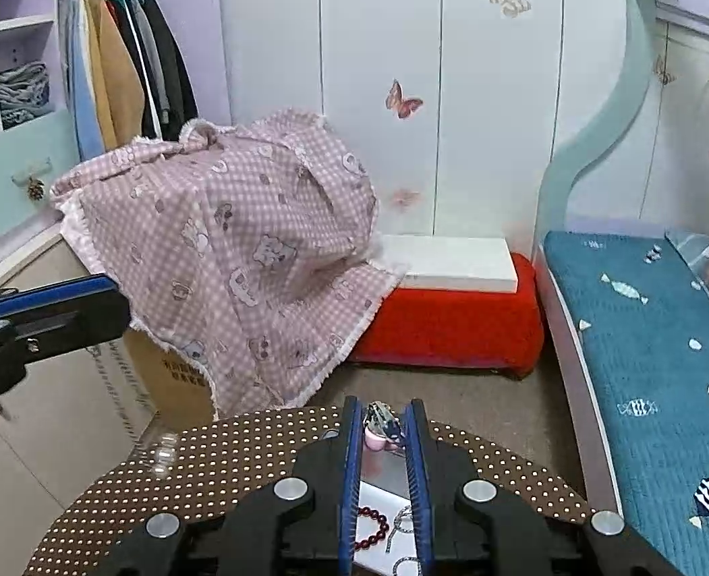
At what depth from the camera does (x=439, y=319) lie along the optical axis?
127.9 centimetres

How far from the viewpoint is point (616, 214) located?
1.300 meters

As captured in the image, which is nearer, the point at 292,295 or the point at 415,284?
the point at 292,295

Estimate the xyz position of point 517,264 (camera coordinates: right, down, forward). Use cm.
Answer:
(57.4, -8.6, 139.1)

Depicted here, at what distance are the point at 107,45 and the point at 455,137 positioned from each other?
3.780ft

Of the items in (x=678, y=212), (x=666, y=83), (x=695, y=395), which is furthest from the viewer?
(x=678, y=212)

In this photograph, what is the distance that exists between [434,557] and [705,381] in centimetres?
105.5

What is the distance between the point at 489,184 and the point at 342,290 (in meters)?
0.639

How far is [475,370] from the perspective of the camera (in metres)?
1.431

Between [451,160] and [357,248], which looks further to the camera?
[451,160]

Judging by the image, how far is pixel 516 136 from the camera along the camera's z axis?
4.166ft

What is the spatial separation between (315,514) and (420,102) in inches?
55.13

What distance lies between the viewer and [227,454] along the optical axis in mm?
379

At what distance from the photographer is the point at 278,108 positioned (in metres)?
1.375

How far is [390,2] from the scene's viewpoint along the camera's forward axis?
3.670 ft

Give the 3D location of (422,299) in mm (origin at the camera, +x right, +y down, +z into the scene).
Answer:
(206, 33, 1253)

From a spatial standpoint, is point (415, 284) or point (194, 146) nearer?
point (194, 146)

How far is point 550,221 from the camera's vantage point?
1368 millimetres

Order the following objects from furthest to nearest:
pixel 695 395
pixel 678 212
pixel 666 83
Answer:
pixel 678 212
pixel 666 83
pixel 695 395

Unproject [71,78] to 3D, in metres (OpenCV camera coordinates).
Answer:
(-0.783, -0.578, 0.835)

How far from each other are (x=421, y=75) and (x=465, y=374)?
103.9 cm

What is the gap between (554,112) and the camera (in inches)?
47.06

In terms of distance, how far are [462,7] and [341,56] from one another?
1.426ft
